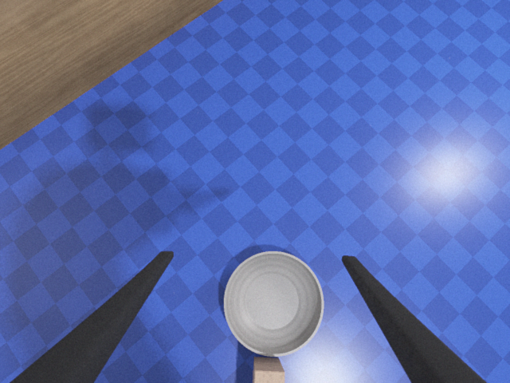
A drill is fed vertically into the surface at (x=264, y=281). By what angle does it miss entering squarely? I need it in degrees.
0°
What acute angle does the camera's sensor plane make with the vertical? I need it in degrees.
74°
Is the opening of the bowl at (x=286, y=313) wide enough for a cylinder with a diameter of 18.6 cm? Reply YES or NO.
NO
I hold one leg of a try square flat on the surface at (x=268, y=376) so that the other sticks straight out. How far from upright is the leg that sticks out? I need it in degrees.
2°
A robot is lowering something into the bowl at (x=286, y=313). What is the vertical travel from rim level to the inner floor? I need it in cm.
2.7 cm
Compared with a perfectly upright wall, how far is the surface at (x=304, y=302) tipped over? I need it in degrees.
57°
